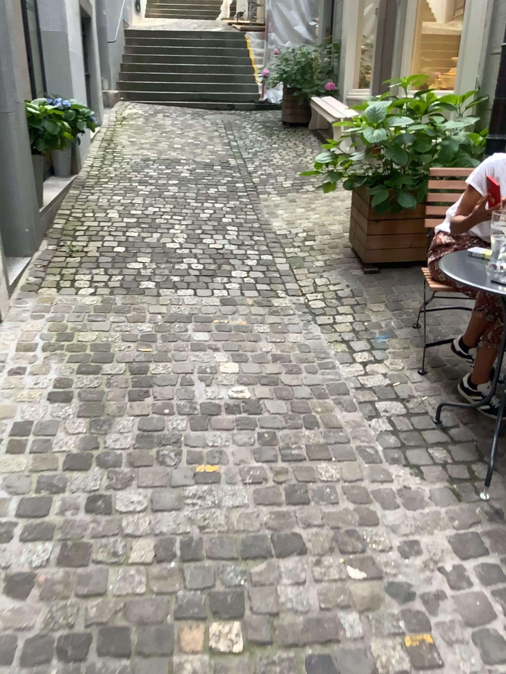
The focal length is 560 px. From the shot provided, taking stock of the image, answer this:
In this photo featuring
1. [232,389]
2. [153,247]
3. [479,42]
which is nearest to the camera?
[232,389]

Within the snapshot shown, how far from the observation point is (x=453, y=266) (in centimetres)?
196

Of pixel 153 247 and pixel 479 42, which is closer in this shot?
pixel 479 42

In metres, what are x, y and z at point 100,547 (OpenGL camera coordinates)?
(-0.46, -0.67, -1.70)

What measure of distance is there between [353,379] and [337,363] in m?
0.15

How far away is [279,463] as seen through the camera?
2107 millimetres

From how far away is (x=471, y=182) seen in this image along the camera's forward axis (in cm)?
232

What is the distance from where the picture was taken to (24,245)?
3670 mm

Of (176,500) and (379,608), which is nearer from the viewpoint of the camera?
(379,608)

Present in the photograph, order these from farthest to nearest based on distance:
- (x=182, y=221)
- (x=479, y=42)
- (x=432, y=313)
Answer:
1. (x=182, y=221)
2. (x=479, y=42)
3. (x=432, y=313)

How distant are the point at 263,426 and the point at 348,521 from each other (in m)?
0.55

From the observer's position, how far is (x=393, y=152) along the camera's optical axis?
10.7 ft

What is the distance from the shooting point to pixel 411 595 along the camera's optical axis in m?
1.64

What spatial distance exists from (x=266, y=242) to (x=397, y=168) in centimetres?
123

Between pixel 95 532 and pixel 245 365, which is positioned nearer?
pixel 95 532

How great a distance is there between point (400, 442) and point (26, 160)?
9.48 feet

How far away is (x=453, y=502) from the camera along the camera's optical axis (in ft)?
6.48

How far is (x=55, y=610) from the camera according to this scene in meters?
1.51

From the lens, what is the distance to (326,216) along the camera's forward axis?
189 inches

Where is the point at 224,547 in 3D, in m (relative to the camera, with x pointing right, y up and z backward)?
(-0.09, -0.68, -1.74)

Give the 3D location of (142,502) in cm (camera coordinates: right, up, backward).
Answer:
(-37, -58, -188)

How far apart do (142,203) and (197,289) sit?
1.85m

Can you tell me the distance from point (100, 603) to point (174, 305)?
6.35ft
